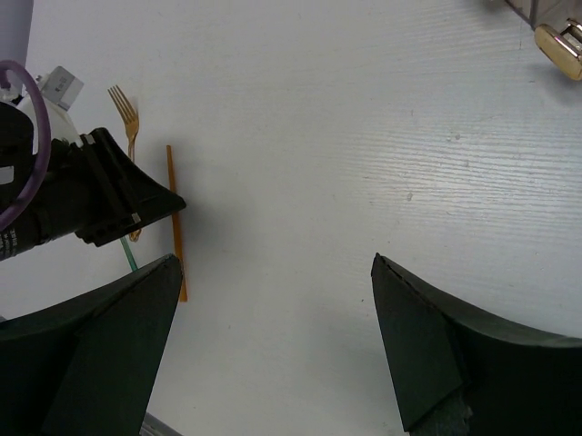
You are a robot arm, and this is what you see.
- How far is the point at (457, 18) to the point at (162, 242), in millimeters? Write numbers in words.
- Three hundred seventy-two millimetres.
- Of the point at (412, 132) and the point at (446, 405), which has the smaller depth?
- The point at (446, 405).
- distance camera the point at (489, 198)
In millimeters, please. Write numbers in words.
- Two hundred fifty-two millimetres.
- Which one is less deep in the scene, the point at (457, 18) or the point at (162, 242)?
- The point at (457, 18).
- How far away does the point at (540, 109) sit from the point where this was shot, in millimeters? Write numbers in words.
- Two hundred forty millimetres.
